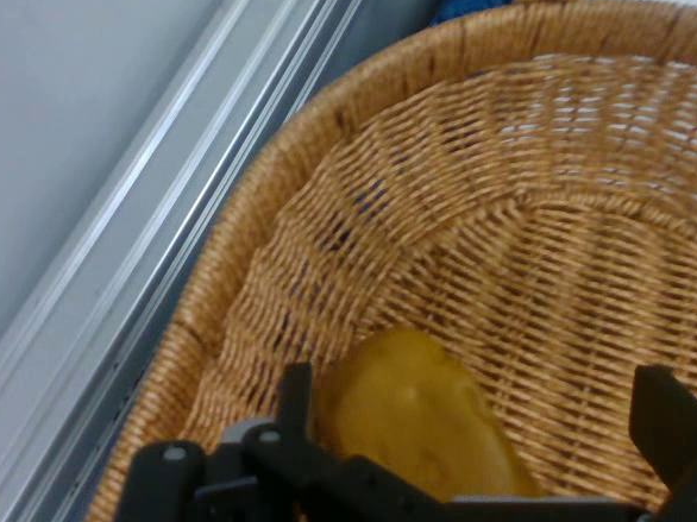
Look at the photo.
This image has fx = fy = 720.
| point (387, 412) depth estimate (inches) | 8.8 |
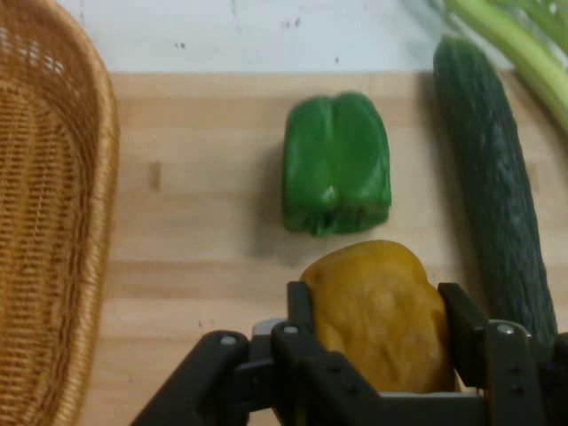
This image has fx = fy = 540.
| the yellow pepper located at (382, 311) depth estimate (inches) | 6.2 |
